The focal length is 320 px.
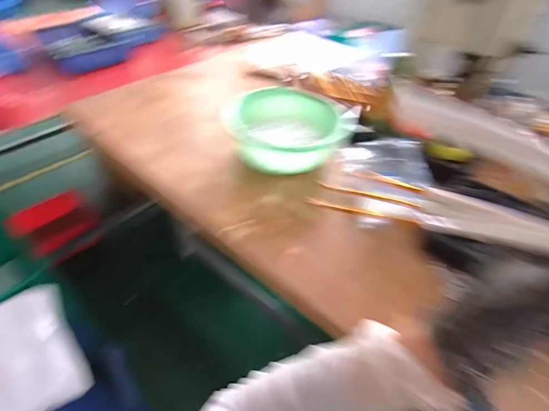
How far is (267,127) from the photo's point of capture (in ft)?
2.88

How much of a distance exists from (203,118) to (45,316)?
2.371 feet

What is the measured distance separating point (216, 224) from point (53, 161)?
6.640ft

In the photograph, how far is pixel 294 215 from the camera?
0.74 meters

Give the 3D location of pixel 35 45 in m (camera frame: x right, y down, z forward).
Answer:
(-0.974, -0.652, 1.290)

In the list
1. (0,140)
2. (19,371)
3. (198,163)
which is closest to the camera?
(19,371)

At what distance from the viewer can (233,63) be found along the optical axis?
56.36 inches

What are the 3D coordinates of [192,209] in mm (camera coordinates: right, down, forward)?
(-186, 8, 718)

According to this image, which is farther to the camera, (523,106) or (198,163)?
(523,106)

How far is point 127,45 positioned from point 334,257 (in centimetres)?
137.3

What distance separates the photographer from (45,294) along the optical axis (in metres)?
0.75

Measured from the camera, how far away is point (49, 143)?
6.805 ft

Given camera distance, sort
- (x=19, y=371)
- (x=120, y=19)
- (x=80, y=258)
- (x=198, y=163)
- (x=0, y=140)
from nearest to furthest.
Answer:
(x=19, y=371) → (x=198, y=163) → (x=80, y=258) → (x=120, y=19) → (x=0, y=140)

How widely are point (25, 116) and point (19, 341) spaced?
0.72 m

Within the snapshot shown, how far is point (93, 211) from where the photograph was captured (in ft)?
4.88

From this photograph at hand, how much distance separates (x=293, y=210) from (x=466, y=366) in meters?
0.57

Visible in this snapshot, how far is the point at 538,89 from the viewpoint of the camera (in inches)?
77.60

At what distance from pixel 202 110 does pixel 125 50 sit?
617 millimetres

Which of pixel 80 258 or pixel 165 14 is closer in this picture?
pixel 80 258

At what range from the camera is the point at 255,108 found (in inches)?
35.24

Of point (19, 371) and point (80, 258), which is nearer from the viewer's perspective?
point (19, 371)

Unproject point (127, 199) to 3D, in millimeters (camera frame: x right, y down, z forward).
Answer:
(-715, -31, 1532)

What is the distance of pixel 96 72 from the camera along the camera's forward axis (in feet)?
4.42
